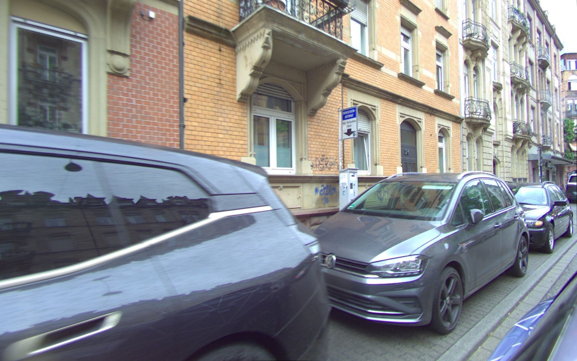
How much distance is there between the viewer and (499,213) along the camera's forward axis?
3944 millimetres

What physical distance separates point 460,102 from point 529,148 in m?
12.6

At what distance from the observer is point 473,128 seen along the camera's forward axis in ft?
47.3

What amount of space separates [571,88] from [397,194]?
62919 millimetres

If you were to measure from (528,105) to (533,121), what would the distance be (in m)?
1.26

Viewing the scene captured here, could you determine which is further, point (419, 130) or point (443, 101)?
point (443, 101)

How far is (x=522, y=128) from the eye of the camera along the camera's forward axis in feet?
67.6

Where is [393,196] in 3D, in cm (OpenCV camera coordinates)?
(186, 32, 512)

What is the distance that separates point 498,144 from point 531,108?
8.15m

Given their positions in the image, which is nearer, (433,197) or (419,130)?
(433,197)

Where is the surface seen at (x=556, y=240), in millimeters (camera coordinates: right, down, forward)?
(5682, 1285, 6245)

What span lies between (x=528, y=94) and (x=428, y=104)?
1713 centimetres

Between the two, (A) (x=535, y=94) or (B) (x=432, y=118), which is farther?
(A) (x=535, y=94)

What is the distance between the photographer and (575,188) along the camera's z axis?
19.3 metres

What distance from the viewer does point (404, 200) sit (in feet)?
17.0

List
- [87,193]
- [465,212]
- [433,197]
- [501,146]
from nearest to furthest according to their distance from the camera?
[87,193] → [465,212] → [433,197] → [501,146]

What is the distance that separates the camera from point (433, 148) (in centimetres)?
1167

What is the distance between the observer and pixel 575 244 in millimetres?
6805

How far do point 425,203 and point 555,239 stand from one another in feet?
12.2

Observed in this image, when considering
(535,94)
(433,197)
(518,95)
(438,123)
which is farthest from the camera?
(535,94)

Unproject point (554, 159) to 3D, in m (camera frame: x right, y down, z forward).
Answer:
(22.18, -1.40, 24.51)

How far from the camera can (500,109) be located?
17876mm

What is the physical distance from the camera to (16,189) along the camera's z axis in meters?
1.02
